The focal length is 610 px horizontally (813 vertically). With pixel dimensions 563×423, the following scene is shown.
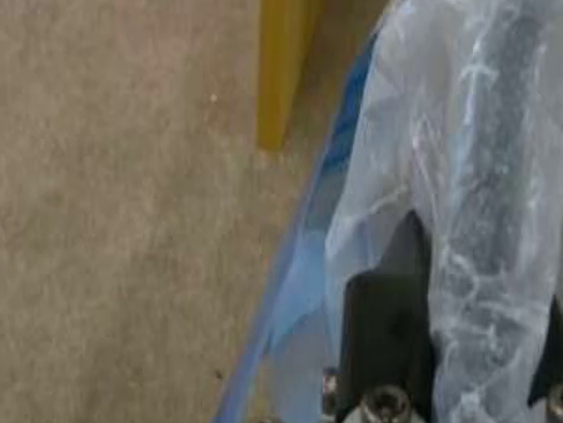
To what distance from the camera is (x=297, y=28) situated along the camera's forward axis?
59.1 cm

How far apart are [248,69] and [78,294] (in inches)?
10.62

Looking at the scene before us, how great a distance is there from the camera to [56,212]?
0.551 meters

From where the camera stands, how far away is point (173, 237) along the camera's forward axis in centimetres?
54.0

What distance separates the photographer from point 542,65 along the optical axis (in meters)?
0.113

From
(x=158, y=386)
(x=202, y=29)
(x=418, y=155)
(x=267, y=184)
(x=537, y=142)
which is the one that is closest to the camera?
(x=537, y=142)

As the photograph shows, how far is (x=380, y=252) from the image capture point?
0.139m

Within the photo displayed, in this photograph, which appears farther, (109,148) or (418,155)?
(109,148)

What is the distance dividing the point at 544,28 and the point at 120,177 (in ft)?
1.640

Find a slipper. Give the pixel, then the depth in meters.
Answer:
[499,127], 0.111 meters

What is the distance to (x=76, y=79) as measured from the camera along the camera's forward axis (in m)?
0.657

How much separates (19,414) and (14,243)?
0.416 feet

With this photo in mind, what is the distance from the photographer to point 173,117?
630 mm

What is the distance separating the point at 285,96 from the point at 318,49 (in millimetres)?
141

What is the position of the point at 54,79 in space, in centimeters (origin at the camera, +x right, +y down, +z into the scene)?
(-21.9, -9.6, 65.5)

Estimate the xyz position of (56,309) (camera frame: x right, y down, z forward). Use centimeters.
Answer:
(-16.7, 5.7, 49.4)

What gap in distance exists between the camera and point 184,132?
618 millimetres

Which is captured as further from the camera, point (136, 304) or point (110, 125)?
point (110, 125)
